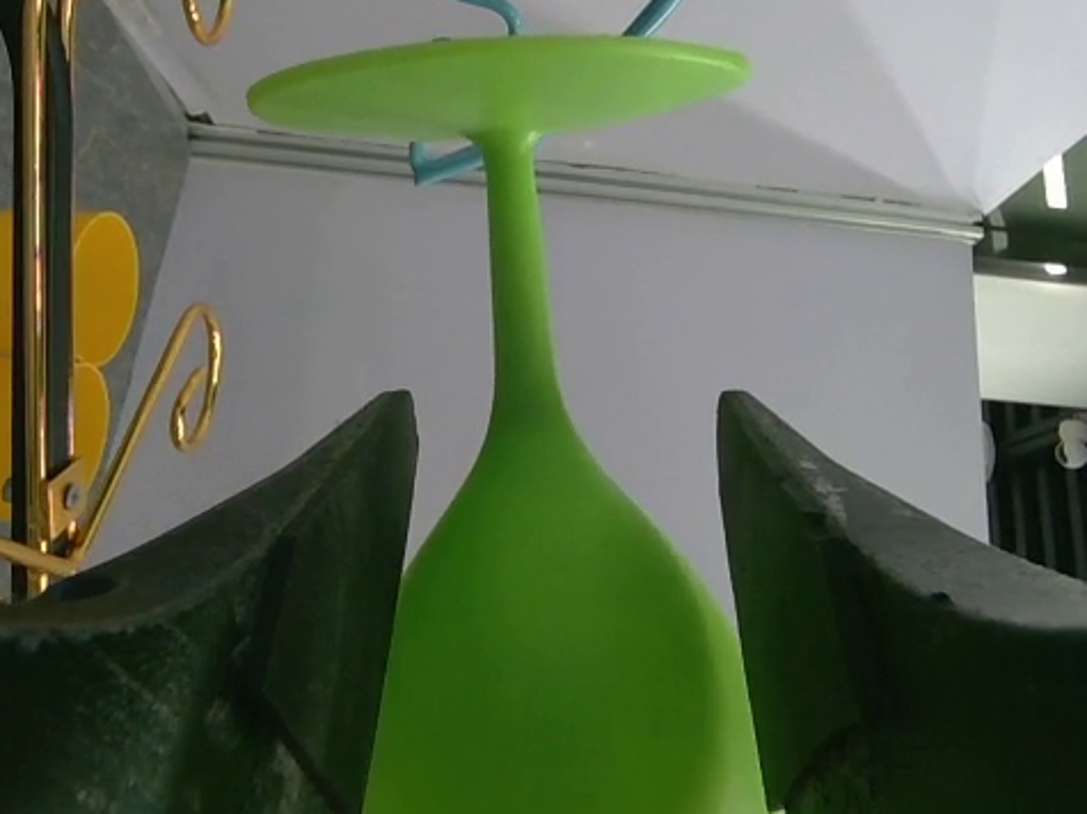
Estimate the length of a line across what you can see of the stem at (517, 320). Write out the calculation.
True span ≈ 4.6 cm
Opposite edges: (499, 133), (528, 424)
Span in the image = sqrt((528 - 499)^2 + (424 - 133)^2) = 292 px
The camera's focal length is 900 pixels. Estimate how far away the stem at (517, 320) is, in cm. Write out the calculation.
Depth = focal length * true span / span in the image = 900 * 4.6 / 292 = 14.2 cm
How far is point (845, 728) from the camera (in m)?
0.07
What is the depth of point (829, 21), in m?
0.76
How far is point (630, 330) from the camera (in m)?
1.02
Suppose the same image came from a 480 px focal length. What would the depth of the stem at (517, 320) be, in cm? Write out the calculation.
Depth = focal length * true span / span in the image = 480 * 4.6 / 292 = 7.6 cm
